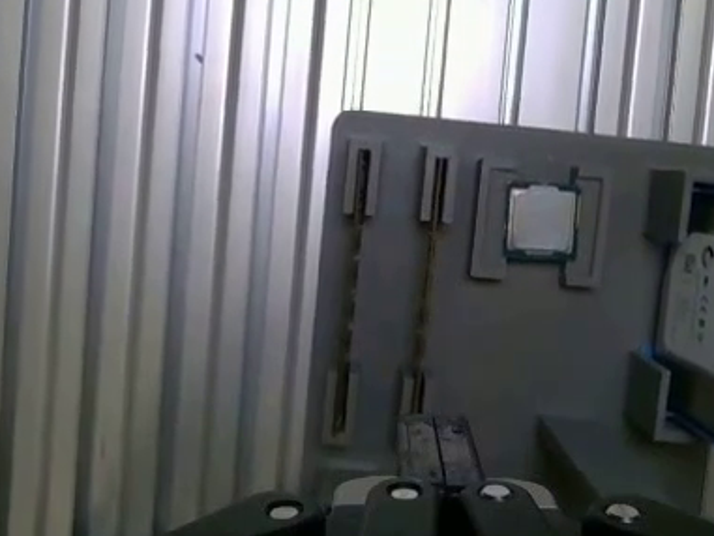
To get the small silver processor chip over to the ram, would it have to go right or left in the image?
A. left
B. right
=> A. left
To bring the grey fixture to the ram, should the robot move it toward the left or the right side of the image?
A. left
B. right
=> A. left
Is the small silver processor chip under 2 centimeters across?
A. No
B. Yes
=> A. No
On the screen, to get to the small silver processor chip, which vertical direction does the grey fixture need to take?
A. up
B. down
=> A. up
